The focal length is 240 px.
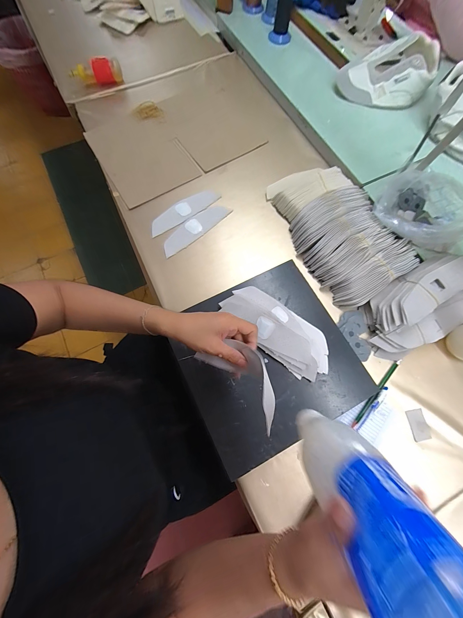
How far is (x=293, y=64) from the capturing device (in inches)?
32.87

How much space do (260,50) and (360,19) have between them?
0.289 m

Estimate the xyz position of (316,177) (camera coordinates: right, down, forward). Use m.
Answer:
(0.193, -0.297, 0.549)

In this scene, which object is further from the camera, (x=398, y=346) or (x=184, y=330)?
(x=398, y=346)

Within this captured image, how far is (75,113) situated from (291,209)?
680 mm

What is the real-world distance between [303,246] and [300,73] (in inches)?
31.67

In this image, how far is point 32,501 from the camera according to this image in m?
0.174

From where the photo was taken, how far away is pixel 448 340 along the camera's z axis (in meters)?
0.475

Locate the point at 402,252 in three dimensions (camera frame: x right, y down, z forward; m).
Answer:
(0.350, -0.115, 0.496)

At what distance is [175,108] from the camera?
2.207 ft

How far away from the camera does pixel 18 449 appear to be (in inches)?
7.20

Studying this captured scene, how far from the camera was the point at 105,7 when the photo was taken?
0.774 metres

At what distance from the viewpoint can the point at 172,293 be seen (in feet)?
1.753

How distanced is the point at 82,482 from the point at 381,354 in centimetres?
50.3

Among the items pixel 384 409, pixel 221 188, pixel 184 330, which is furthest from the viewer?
pixel 221 188

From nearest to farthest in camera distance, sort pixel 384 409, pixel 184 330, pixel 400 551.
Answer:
pixel 400 551 → pixel 184 330 → pixel 384 409

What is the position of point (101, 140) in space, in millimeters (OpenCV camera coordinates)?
(-340, -441, 633)

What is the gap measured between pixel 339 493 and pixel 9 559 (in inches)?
8.33

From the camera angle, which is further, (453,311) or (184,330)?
(453,311)

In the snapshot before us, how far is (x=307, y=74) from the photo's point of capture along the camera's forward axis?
89.5cm

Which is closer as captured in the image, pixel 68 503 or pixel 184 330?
pixel 68 503

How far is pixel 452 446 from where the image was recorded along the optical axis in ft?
1.409

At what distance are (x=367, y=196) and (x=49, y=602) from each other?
713 mm
